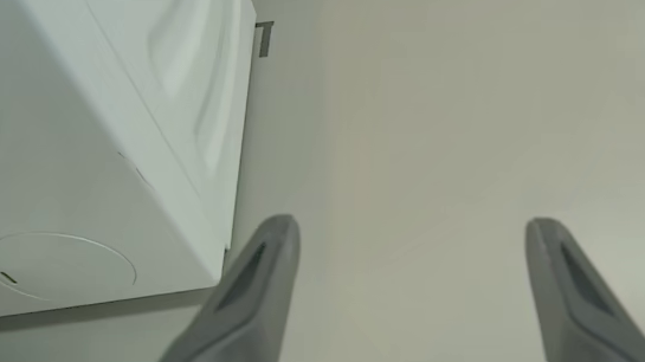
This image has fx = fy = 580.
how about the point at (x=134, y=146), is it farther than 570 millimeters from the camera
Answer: No
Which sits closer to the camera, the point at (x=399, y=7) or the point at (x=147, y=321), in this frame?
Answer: That would be the point at (x=147, y=321).
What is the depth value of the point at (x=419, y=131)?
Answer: Somewhere near 656 millimeters.
